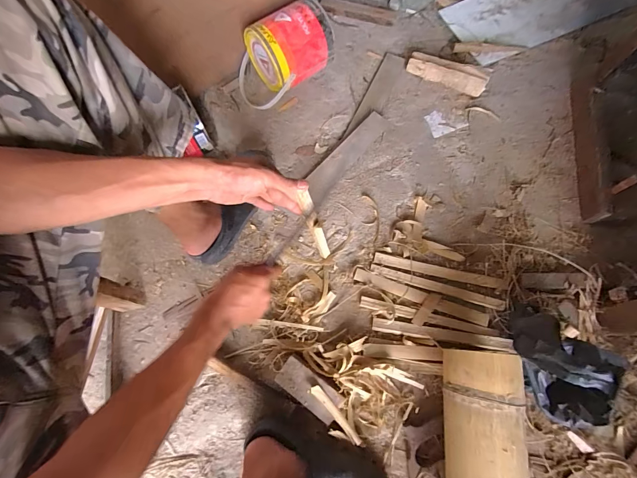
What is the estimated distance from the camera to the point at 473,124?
796mm

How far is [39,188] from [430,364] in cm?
63.1

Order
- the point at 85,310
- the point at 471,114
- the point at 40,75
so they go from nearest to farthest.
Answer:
the point at 40,75, the point at 85,310, the point at 471,114

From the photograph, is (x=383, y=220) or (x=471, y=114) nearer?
(x=383, y=220)

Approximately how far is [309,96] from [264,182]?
19.66 inches

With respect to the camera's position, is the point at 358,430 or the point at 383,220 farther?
the point at 383,220

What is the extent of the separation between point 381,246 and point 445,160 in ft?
0.883

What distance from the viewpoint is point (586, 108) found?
0.799m

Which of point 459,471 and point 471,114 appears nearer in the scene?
point 459,471

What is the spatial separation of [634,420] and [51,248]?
3.143 feet

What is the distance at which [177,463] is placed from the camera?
24.11 inches

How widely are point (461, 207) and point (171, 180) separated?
606mm

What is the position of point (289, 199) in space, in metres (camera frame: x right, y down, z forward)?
(-0.042, -0.058, 0.471)

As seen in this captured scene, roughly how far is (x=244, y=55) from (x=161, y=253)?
51.1cm

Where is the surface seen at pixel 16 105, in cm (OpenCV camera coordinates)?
(-29.4, -13.0, 31.8)

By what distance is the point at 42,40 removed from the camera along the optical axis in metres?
0.310

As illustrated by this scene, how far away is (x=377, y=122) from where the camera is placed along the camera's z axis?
78.3cm

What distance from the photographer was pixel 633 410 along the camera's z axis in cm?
59.4

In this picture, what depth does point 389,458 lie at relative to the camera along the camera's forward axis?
22.87 inches

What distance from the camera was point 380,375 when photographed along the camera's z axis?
0.609 meters

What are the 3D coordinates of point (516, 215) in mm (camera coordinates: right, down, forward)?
(444, -53, 718)

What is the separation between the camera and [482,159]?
2.511 ft

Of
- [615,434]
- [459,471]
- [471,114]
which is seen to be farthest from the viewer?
[471,114]
